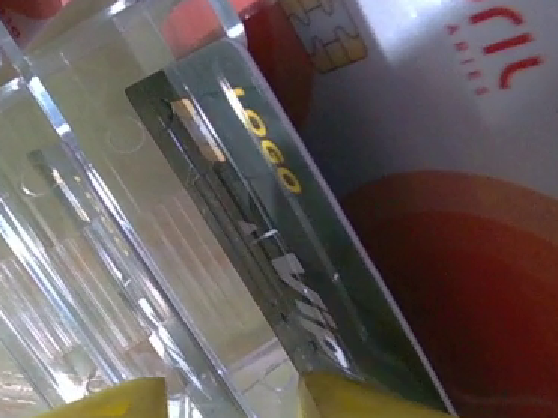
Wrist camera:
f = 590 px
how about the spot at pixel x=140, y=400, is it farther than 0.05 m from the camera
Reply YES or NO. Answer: YES
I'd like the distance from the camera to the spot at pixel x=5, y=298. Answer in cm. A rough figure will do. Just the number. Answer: 16
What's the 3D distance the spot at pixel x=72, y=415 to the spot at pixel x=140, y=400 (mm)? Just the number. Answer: 9
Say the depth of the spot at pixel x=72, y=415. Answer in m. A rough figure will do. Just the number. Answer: 0.08
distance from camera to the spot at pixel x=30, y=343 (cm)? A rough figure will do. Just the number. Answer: 16
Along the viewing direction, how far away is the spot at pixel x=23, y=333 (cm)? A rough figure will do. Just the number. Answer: 16
